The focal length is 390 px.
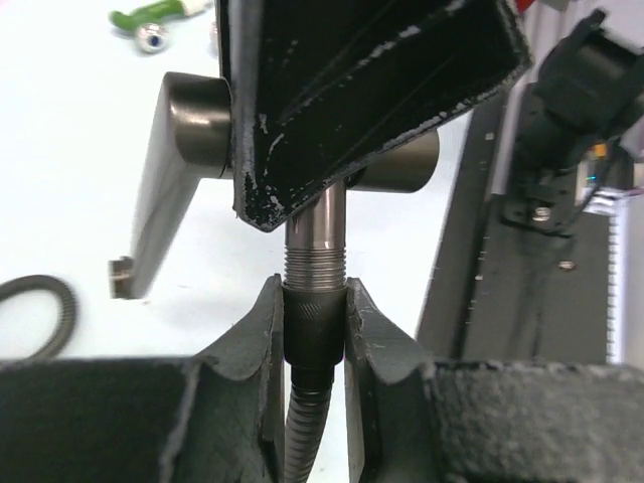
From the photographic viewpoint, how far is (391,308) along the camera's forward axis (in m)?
0.36

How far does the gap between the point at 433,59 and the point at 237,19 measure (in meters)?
0.04

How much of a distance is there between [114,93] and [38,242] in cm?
21.7

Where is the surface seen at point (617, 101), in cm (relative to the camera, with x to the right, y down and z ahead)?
(22.7, -11.2, 30.3)

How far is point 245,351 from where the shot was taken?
83 millimetres

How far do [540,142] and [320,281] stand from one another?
1.182 feet

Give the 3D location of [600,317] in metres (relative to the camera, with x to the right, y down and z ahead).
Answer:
(0.246, 0.065, 0.349)

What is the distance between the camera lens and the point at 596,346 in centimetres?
33.8

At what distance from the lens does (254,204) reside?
0.11 metres

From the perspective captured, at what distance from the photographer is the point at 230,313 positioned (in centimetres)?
36.2

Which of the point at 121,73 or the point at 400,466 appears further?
the point at 121,73

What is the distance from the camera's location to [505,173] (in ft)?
1.39

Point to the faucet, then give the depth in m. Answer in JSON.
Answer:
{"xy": [182, 171], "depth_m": 0.111}

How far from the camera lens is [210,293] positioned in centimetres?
37.1

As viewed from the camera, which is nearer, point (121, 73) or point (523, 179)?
point (523, 179)

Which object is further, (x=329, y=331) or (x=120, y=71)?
(x=120, y=71)

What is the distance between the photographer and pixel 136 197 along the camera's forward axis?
0.42 m

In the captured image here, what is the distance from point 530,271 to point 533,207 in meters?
0.07
